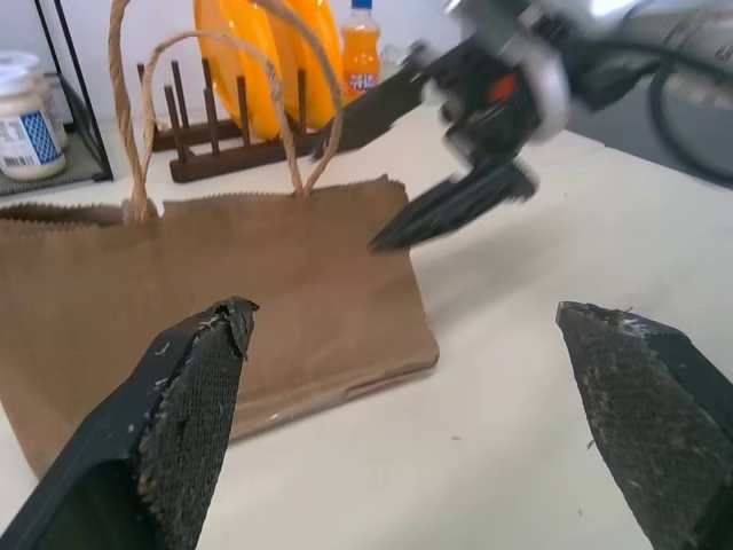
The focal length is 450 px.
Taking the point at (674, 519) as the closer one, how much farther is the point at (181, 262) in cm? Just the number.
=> 13.0
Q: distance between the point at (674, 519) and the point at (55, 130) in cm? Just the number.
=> 57.0
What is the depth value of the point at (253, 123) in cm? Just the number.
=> 50.1
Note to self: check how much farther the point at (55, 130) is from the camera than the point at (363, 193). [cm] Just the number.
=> 24.0
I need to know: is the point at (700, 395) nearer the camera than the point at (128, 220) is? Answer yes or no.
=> Yes
